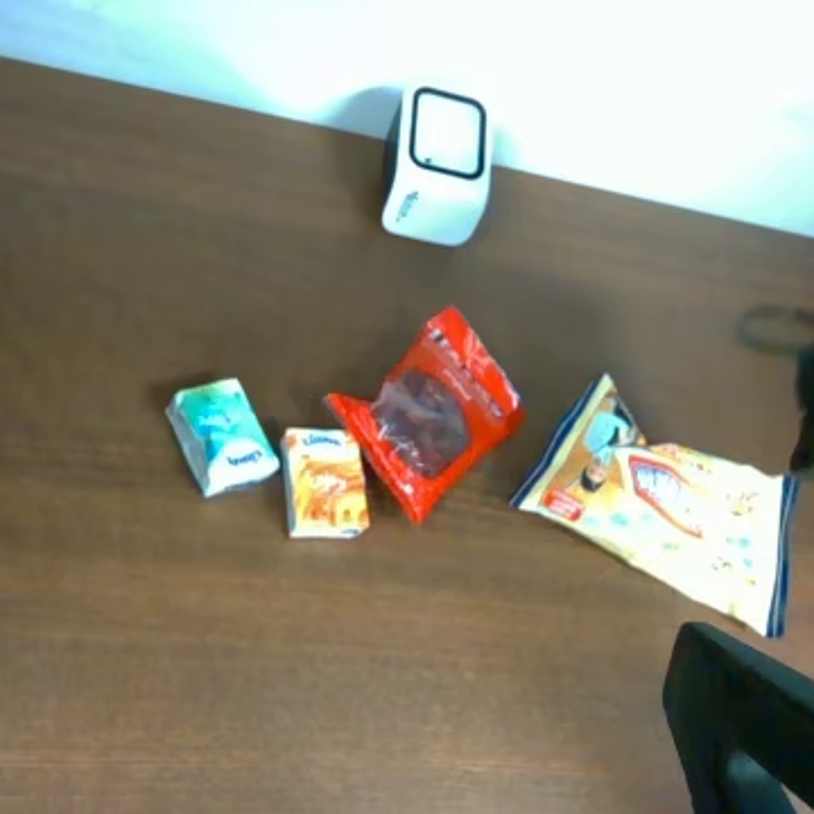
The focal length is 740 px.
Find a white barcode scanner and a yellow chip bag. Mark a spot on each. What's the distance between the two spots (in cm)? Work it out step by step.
White barcode scanner: pixel (437, 139), depth ~ 65.7 cm
Yellow chip bag: pixel (674, 507), depth ~ 57.3 cm
Difference across the image ~ 36.3 cm
Depth difference = 65.7 - 57.3 = 8.4 cm
Straight-line distance = sqrt(difference across the image**2 + depth difference**2) = sqrt(36.3**2 + 8.4**2) = 37.3 cm
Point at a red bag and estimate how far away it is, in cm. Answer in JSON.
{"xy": [442, 414], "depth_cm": 55.2}
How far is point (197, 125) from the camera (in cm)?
69.2
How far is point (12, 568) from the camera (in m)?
0.45
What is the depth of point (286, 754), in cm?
43.5
